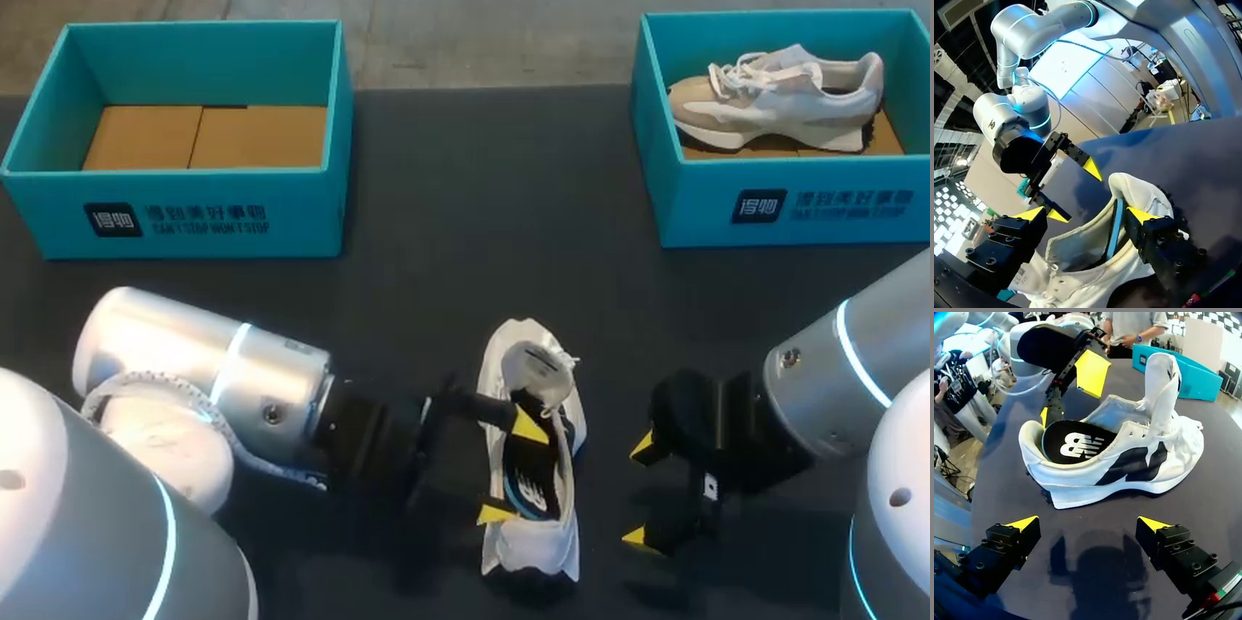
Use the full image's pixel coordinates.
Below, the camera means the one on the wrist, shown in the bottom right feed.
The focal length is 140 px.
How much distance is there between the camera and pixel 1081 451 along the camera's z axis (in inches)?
6.29

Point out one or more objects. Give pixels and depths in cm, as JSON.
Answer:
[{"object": "insole", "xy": [1067, 444], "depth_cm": 15.5}]

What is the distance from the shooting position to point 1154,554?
0.065m

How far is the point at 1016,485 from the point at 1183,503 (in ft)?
0.991

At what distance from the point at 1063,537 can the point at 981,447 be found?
6.750ft

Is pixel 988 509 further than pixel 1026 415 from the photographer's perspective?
No

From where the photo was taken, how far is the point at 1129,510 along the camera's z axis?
0.187m

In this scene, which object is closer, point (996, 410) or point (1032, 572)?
point (1032, 572)

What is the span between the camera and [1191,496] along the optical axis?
0.597 ft

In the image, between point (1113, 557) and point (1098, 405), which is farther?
point (1098, 405)

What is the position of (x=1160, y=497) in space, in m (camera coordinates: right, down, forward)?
(0.118, 0.050, 0.191)

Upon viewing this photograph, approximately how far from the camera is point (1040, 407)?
0.367 metres

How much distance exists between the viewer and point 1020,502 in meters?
0.209

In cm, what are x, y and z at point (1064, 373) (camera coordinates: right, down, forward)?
(-3.2, -12.8, 15.2)

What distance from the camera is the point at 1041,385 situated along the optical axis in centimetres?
48.1

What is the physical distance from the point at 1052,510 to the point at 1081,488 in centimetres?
6.7

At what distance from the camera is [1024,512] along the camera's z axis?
19.9 cm

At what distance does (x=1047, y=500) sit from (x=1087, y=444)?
0.374 feet
